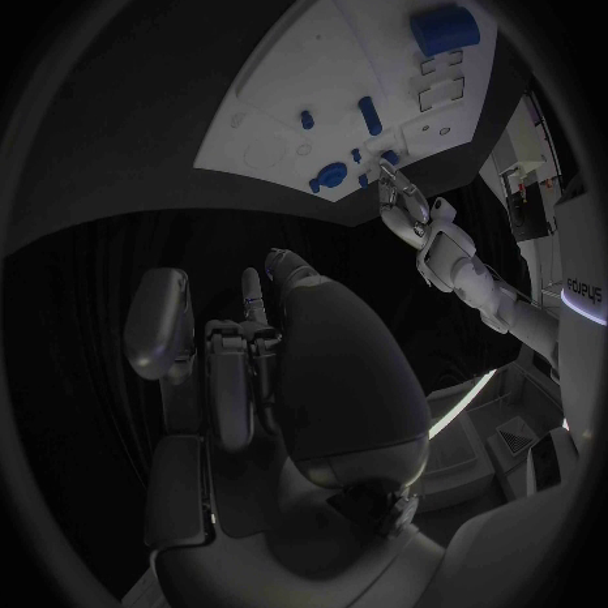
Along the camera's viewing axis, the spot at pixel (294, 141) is 21.1 cm out.
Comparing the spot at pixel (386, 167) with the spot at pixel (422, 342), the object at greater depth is the spot at pixel (422, 342).
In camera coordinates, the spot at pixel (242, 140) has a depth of 17.7 cm.
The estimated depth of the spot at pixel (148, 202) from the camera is 19.6 cm.
